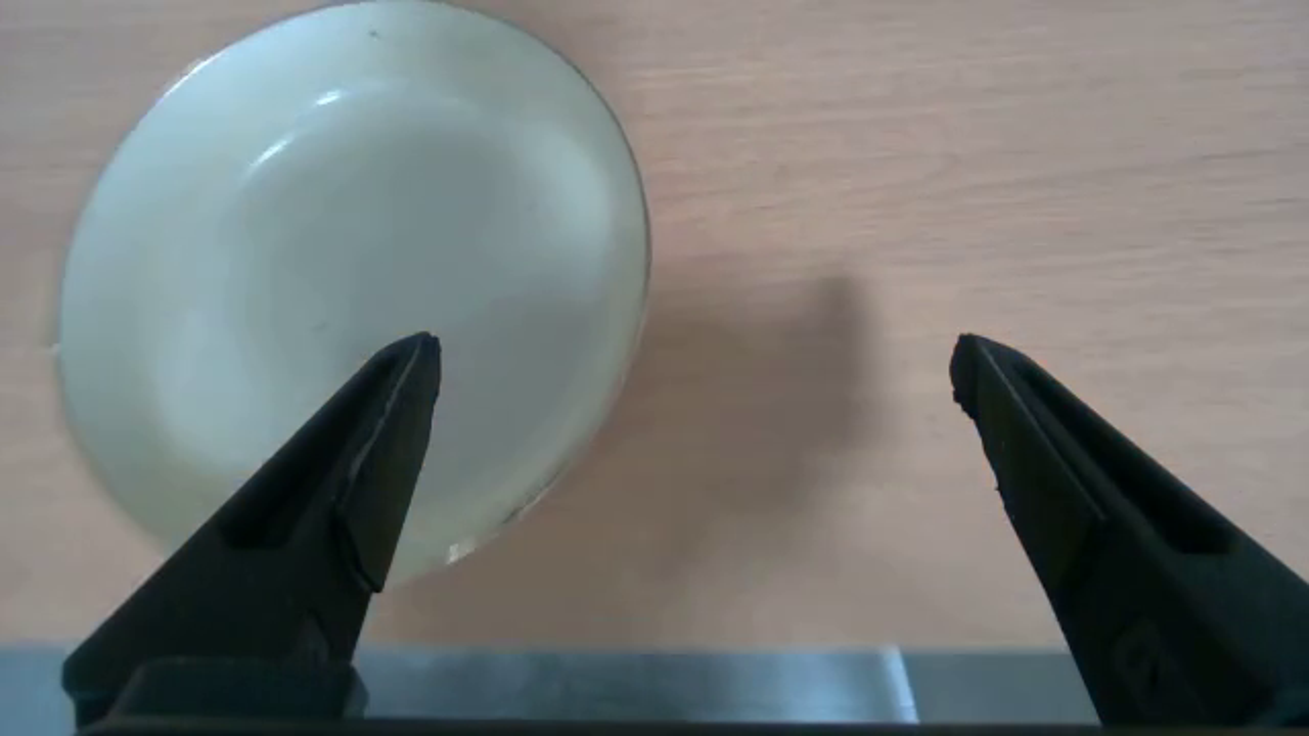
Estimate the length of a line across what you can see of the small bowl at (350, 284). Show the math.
Physical span ≈ 15.6 cm
Opposite edges: (70, 249), (642, 322)
Span in the image = sqrt((642 - 70)^2 + (322 - 249)^2) = 577 px
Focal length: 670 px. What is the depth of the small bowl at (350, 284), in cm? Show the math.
Distance from the camera = focal length * physical span / span in the image = 670 * 15.6 / 577 = 18.1 cm
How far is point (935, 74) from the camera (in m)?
0.193
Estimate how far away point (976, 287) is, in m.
0.175
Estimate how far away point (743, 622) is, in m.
0.157
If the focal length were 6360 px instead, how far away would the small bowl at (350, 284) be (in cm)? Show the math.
Distance from the camera = focal length * physical span / span in the image = 6360 * 15.6 / 577 = 172.0 cm
